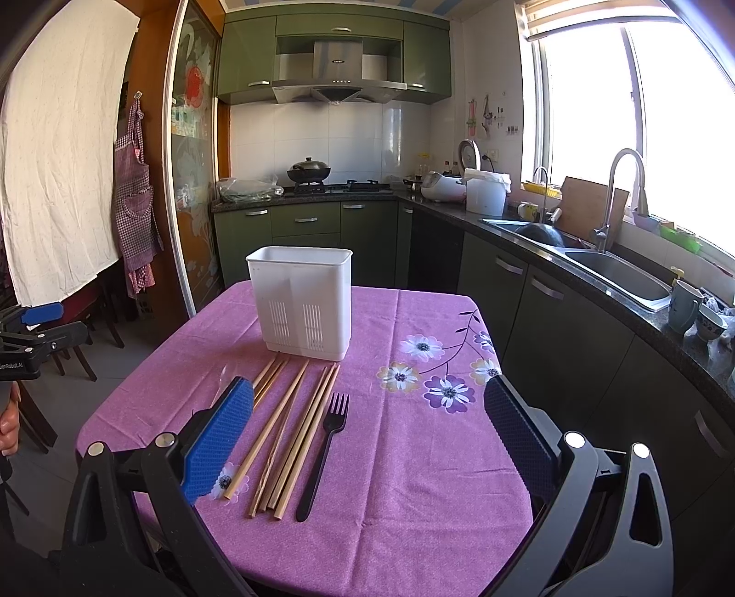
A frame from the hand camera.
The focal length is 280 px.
<question>Is the separation between the spot at (195, 201) and the camera under 100 centimetres? Answer yes or no.</question>
<answer>no</answer>
<question>Is the separation between the black plastic fork at (324, 453) and the camera under 10 centimetres? Answer yes or no.</question>
<answer>no</answer>
<question>Is the separation between the spot at (192, 476) and the camera under 9.7 centimetres? Answer yes or no.</question>
<answer>yes</answer>
<question>Is the separation between the spot at (375, 222) and the camera under 100 centimetres? Answer yes or no.</question>
<answer>no</answer>
<question>Is the separation between the spot at (193, 250) and the camera under 300 centimetres? Answer yes or no.</question>
<answer>yes</answer>
